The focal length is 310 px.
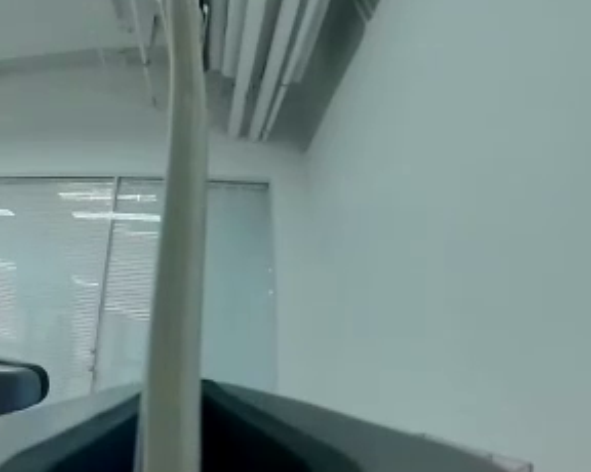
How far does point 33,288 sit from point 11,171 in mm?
958

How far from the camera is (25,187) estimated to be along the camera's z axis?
1.578 meters

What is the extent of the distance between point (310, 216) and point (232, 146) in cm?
74.9

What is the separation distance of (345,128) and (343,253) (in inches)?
26.82

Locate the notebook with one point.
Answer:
(175, 308)

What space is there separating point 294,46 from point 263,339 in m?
1.659

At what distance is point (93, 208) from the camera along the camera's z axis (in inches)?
66.93

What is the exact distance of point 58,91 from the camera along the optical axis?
74.67 inches

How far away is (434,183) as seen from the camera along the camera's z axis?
108.0 cm

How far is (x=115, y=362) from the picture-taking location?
4.758ft

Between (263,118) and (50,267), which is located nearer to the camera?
(50,267)

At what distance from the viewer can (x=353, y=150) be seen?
1650 millimetres

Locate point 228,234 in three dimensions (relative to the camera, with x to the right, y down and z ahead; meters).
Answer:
(-0.415, -0.007, 1.946)

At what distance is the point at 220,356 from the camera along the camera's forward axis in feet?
5.507

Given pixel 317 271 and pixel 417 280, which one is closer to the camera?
pixel 417 280

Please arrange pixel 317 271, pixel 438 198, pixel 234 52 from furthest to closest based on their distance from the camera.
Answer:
pixel 317 271
pixel 234 52
pixel 438 198

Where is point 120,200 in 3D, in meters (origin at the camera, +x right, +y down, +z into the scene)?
(-1.123, -0.242, 1.781)

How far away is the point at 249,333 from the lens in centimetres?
176.9
